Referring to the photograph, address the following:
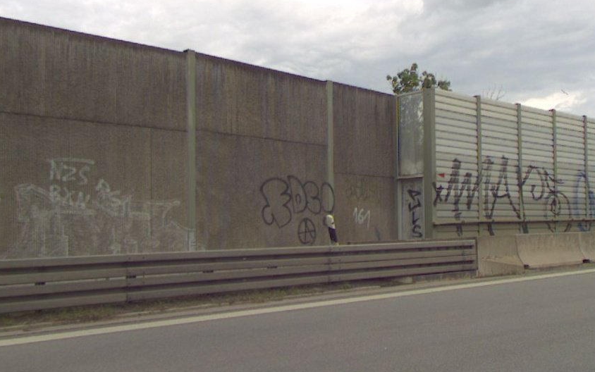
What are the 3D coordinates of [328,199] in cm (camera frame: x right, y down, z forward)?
(69, 30, 1558)

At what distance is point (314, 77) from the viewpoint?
15343 mm

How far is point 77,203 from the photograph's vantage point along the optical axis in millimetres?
11173

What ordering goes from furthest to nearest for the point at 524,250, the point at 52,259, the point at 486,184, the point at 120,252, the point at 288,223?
the point at 486,184
the point at 524,250
the point at 288,223
the point at 120,252
the point at 52,259

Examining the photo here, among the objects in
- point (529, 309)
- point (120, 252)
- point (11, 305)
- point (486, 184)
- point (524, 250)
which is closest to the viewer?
point (11, 305)

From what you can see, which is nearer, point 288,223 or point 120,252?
point 120,252

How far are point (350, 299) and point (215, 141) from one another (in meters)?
4.01

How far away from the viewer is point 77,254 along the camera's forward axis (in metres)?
11.1

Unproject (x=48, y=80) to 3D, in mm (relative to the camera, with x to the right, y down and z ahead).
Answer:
(-3930, -1594, 10988)

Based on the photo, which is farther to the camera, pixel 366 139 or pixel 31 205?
pixel 366 139

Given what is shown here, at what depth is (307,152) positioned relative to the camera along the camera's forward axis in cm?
1510

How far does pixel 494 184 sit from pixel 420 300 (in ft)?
26.1

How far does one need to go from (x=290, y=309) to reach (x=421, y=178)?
25.3 ft

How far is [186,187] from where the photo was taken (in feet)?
41.4

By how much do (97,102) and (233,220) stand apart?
344 cm

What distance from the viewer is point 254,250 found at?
11.2m

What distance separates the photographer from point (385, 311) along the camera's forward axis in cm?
1006

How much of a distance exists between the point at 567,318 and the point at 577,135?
13.6m

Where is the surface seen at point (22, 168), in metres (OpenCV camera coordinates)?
(-4.21, -0.26, 10.62)

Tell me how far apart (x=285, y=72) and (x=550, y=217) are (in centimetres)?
967

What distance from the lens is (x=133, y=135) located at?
11.9m

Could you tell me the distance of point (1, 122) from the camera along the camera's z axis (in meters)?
10.4

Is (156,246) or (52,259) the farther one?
(156,246)
